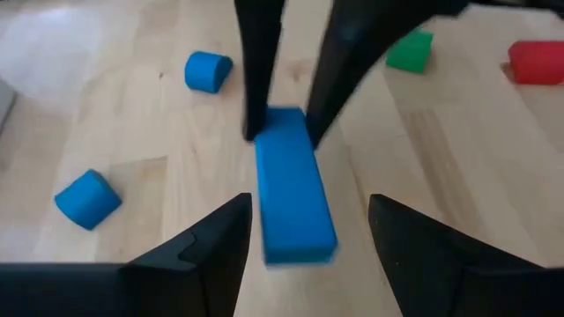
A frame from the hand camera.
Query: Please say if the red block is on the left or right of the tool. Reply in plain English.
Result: Right, no doubt.
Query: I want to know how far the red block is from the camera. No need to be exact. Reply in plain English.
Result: 21 centimetres, roughly.
